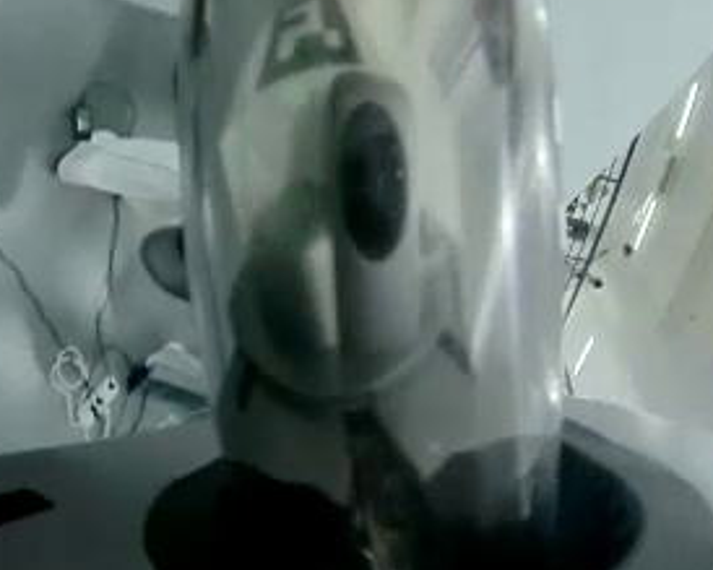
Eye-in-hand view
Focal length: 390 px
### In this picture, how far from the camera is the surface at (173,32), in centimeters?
About 131.7 cm.

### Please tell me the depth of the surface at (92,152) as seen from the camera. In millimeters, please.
1144 mm, roughly.

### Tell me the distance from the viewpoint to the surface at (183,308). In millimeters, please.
The camera is 2134 mm from the surface at (183,308).

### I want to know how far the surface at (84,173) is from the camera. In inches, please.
Looks like 45.3 in.

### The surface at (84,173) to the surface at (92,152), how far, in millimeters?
Estimated: 71 mm.

